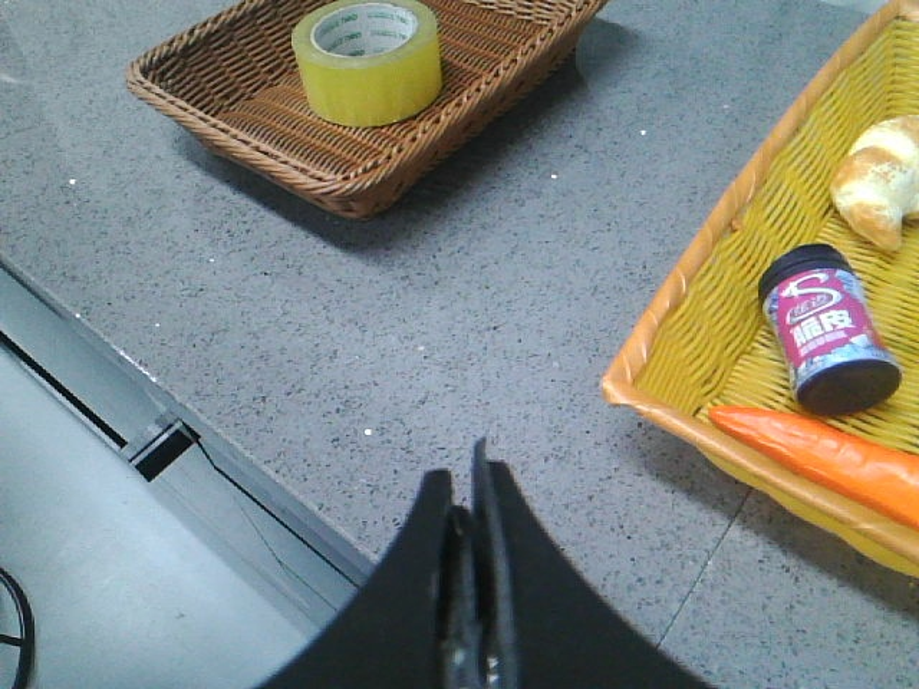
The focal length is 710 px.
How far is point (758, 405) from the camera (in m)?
0.369
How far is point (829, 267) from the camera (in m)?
0.364
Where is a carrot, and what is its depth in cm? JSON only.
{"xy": [826, 460], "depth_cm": 31.8}
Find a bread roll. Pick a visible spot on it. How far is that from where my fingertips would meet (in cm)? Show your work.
Where the fingertips would meet: pixel (473, 521), depth ≈ 11.7 cm
Bread roll: pixel (883, 172), depth ≈ 41.4 cm
Forward = object depth - fingertip depth = 41.4 - 11.7 = 29.7 cm
Right of the fingertips ≈ 24.6 cm
Down from the fingertips ≈ -12.2 cm
Distance = sqrt(forward^2 + right^2 + down^2) = sqrt(29.7^2 + 24.6^2 + (-12.2)^2) = 40.4 cm
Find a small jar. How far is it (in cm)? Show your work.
Pixel: (826, 330)
Edge pixels: (786, 252), (860, 411)
Span in pixels = sqrt((860 - 786)^2 + (411 - 252)^2) = 175 px
True span ≈ 8.8 cm
Distance = focal length * true span / span in pixels = 710 * 8.8 / 175 = 35.7 cm
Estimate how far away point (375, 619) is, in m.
0.072
